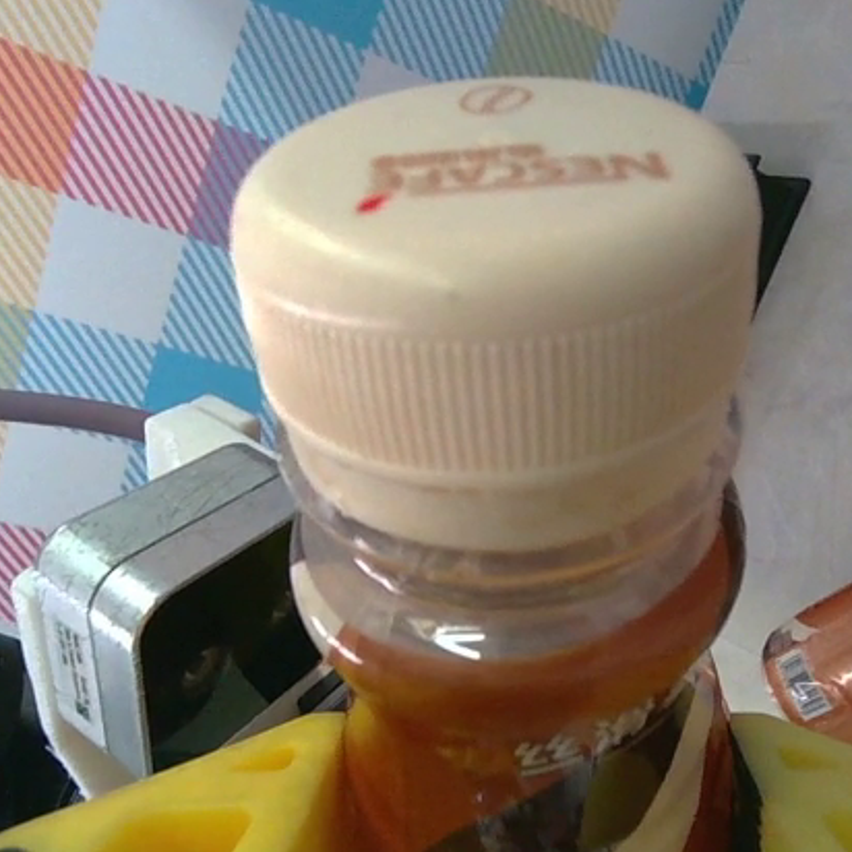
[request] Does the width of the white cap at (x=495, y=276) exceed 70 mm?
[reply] no
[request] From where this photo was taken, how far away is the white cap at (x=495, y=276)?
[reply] 51 mm, roughly.
